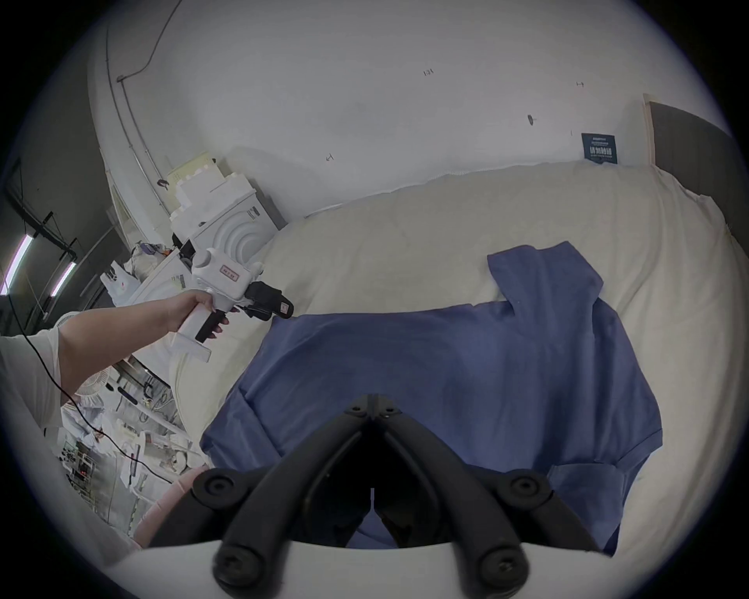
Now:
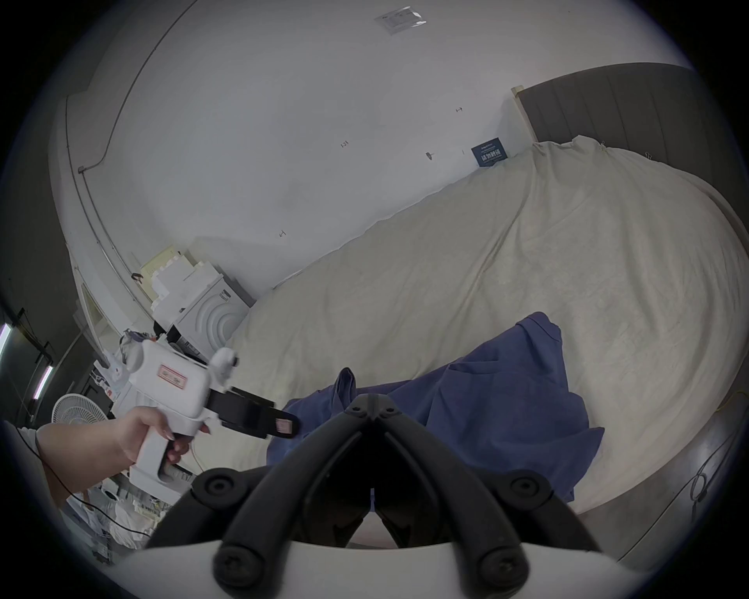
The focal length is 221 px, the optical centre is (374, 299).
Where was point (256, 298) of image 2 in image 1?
[288, 221]
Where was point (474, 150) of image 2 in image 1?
[584, 136]
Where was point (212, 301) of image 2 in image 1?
[237, 218]
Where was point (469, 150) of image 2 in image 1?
[579, 134]
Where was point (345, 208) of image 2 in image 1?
[411, 146]
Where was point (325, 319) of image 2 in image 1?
[342, 300]
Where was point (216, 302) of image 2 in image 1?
[242, 219]
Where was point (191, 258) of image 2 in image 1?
[225, 167]
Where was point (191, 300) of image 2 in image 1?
[214, 214]
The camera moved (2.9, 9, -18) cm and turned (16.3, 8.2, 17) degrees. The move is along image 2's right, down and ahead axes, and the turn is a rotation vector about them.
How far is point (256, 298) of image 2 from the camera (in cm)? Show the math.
In image 1: (288, 221)
Lens distortion: too large to triangulate
Estimated depth ~ 163.7 cm
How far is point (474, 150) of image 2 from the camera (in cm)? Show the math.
In image 1: (584, 136)
Lens distortion: too large to triangulate
Estimated depth ~ 90.5 cm
